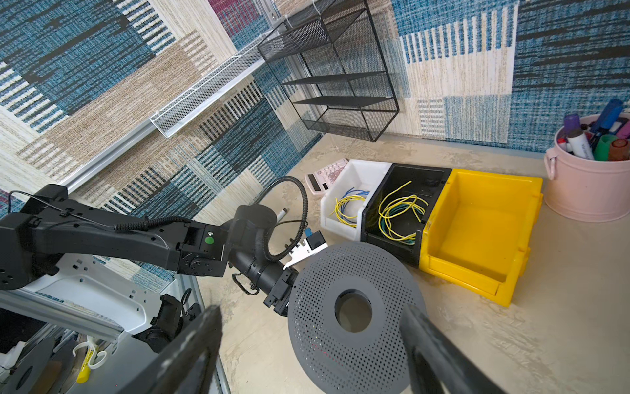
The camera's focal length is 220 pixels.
<question>Depth of the spot at pixel x=196, y=215 minus depth of the spot at pixel x=515, y=71? Measure in millimeters. Return JSON.</question>
<answer>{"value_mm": 383}</answer>
<question>distance from camera to the spot at pixel x=263, y=222? Measure in millimeters. Return JSON.</question>
<answer>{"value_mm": 376}</answer>
<question>Give me the range from the camera to the spot at pixel x=425, y=138. Measure in millimeters. Return JSON.</question>
<answer>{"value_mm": 646}</answer>
